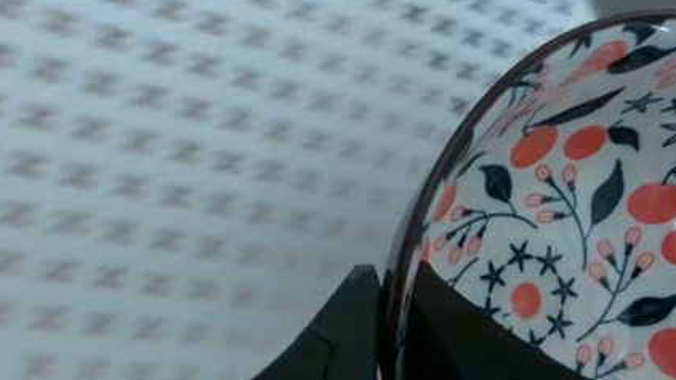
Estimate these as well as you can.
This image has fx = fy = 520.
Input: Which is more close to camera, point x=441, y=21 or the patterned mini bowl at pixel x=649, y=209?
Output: The patterned mini bowl at pixel x=649, y=209.
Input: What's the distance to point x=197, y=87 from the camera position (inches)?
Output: 5.2 in.
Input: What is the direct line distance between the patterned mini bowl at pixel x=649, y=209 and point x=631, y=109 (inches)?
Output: 1.2 in.
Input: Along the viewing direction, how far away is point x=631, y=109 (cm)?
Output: 12.9 cm.
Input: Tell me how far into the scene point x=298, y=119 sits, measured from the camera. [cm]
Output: 14.3 cm.
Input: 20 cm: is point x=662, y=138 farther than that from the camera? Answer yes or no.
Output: No.
